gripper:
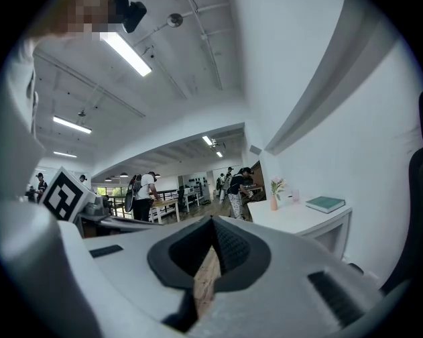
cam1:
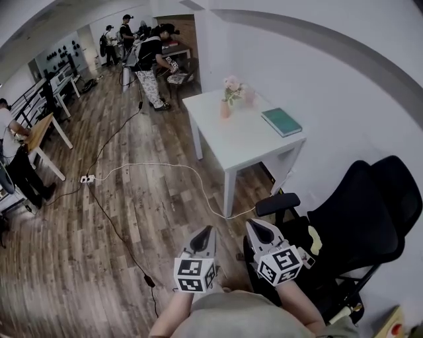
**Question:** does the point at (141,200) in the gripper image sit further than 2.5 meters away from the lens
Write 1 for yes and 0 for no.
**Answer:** 0

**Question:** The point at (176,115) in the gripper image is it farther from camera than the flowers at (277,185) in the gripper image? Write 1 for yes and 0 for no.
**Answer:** 1

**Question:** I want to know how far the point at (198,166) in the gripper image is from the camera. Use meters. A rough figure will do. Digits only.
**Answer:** 5.3

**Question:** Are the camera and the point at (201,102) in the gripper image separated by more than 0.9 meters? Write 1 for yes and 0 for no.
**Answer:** 1

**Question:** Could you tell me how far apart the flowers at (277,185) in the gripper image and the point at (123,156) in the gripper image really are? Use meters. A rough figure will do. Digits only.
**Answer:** 4.0

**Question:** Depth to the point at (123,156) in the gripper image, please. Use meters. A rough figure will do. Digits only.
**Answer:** 2.7

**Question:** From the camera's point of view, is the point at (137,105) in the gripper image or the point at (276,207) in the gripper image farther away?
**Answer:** point at (137,105) in the gripper image

